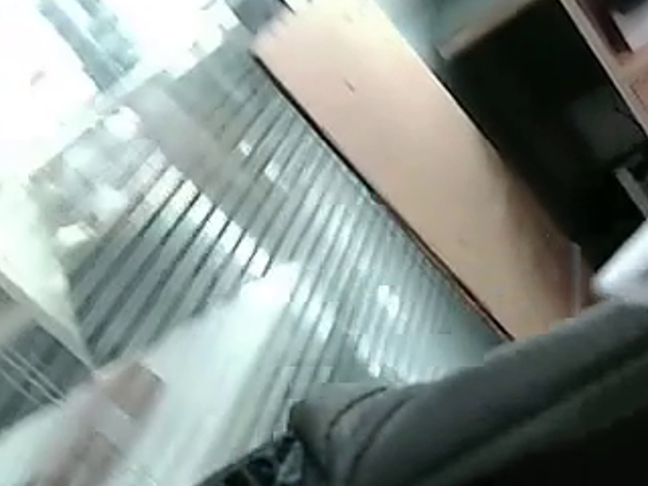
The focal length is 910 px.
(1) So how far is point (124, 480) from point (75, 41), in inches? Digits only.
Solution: 27.2
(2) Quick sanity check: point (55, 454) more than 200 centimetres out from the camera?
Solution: Nope.
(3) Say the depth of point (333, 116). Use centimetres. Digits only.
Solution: 194.8
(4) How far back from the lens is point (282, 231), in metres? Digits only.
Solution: 1.656
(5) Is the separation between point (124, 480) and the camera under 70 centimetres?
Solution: Nope.
